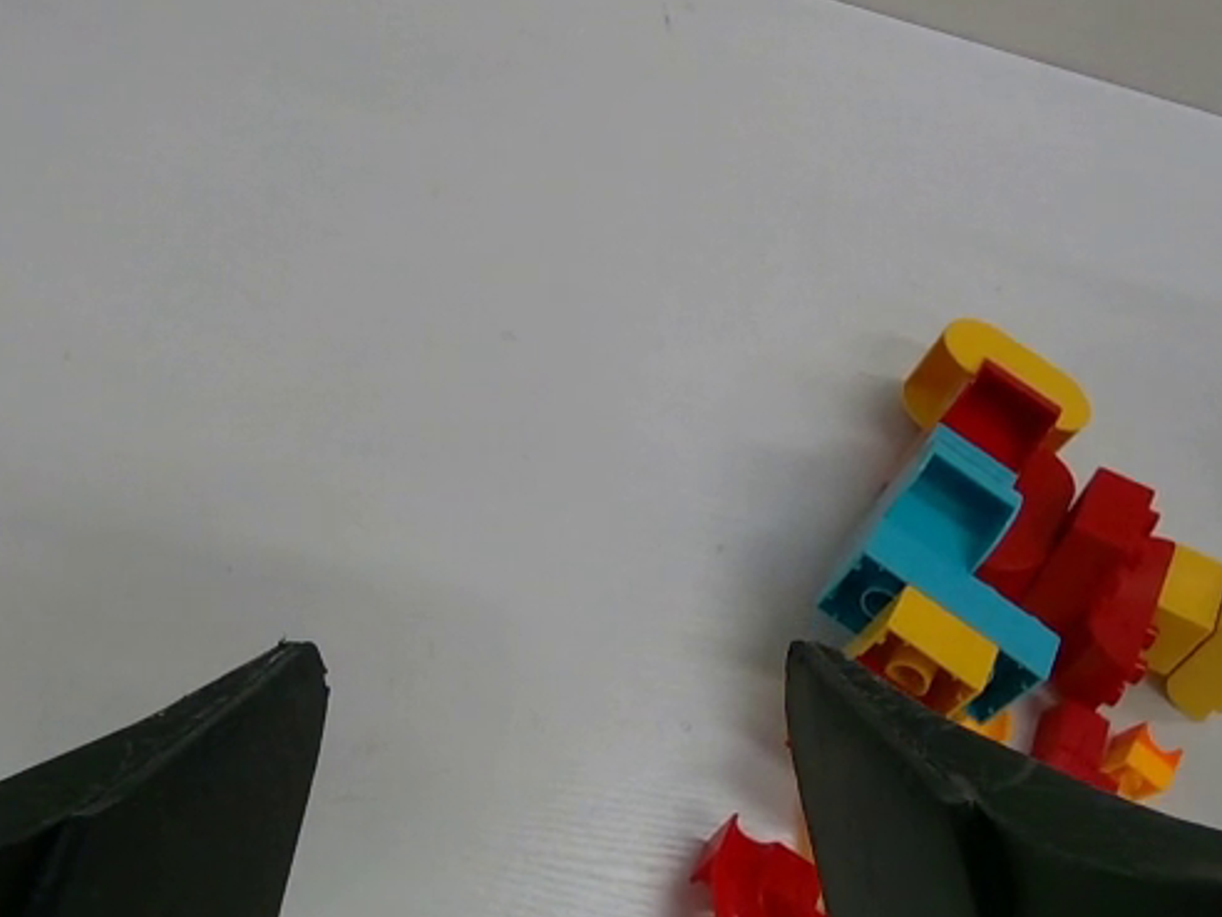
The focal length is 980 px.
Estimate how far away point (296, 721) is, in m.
0.137
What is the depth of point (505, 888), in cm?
27.6
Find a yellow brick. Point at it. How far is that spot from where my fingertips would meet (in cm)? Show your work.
Where the fingertips would meet: at (547, 661), depth: about 14.9 cm
Yellow brick: at (1193, 585), depth: about 33.1 cm
Forward = object depth - fingertip depth = 33.1 - 14.9 = 18.2 cm
Right of the fingertips: about 21.5 cm
Down from the fingertips: about -0.6 cm
Total distance = sqrt(forward^2 + right^2 + down^2) = sqrt(18.2^2 + 21.5^2 + (-0.6)^2) = 28.2 cm
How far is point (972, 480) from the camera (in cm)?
29.5
